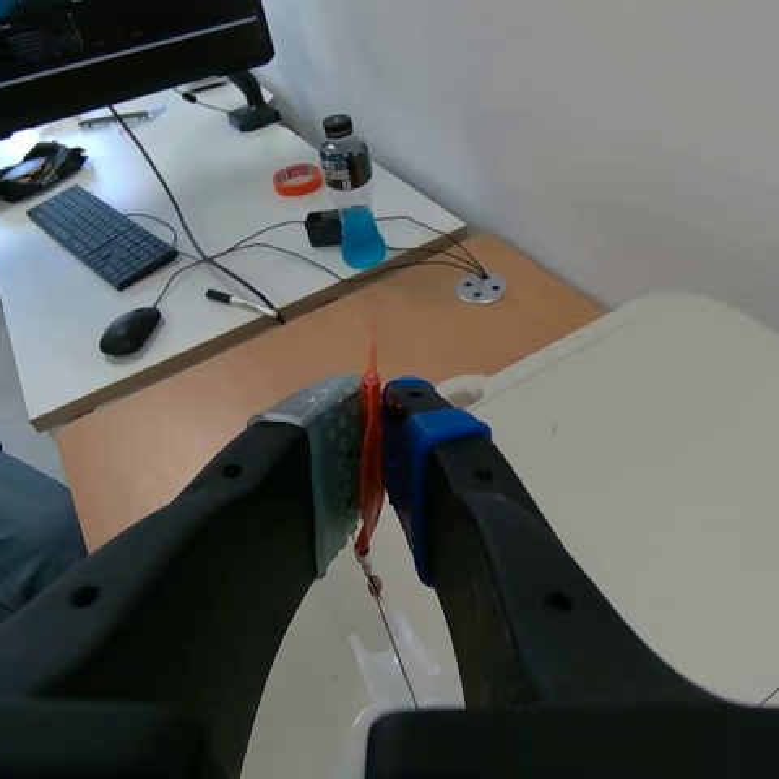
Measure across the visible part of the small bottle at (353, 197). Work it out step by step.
Physical span ≈ 22.8 cm
Edge pixels: (337, 116), (367, 266)
Apparent span = √((367 − 337)² + (266 − 116)²) = 153 px
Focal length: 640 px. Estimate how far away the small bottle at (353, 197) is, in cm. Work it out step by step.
Distance = focal length × physical span ÷ apparent span = 640 × 22.8 ÷ 153 = 95.4 cm
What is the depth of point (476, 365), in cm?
83.7
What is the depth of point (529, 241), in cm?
96.3
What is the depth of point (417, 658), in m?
0.348
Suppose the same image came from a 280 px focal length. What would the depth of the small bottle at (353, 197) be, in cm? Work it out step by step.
Distance = focal length × physical span ÷ apparent span = 280 × 22.8 ÷ 153 = 41.7 cm
